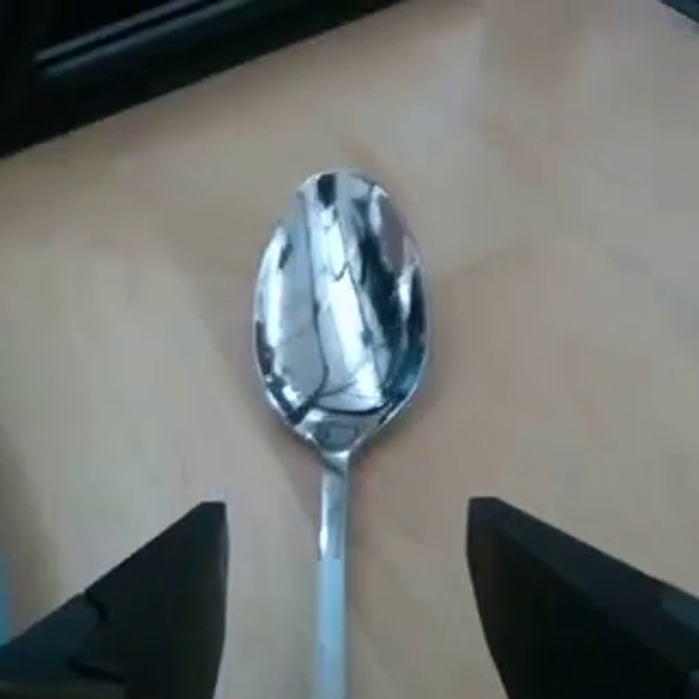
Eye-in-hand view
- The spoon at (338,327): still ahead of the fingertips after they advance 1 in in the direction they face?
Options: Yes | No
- Yes
